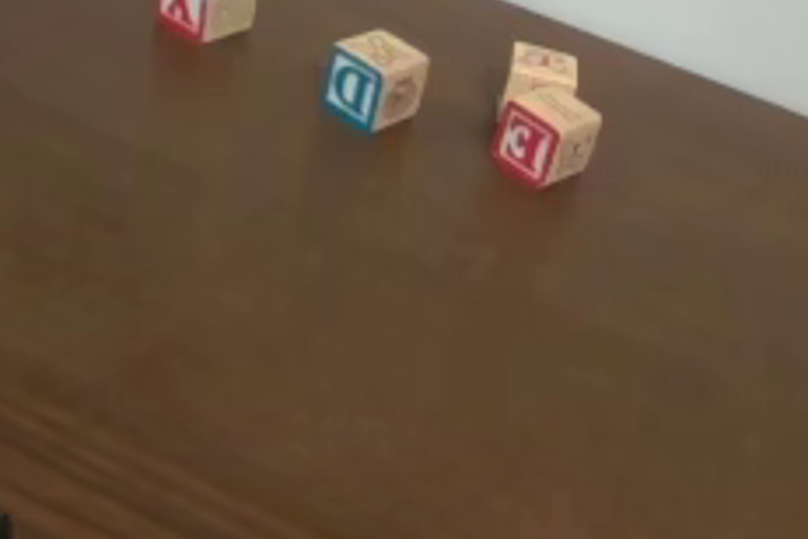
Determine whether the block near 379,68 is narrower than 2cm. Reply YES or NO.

NO

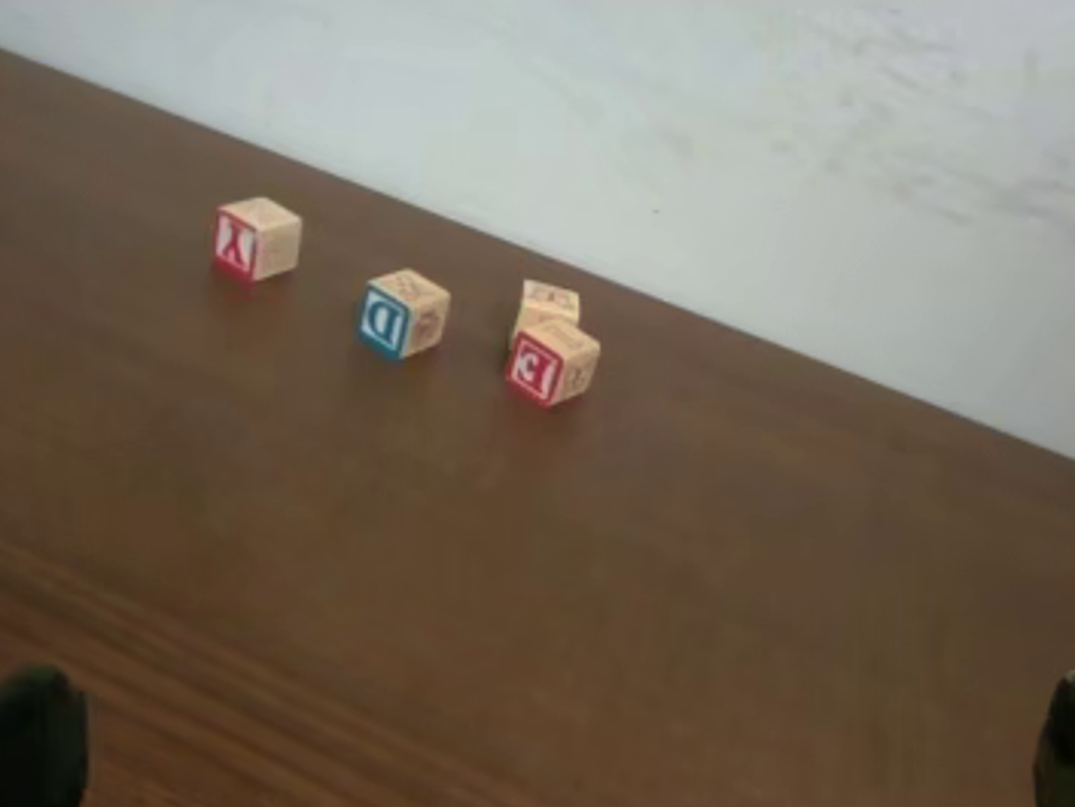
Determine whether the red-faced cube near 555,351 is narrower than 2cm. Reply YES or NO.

NO

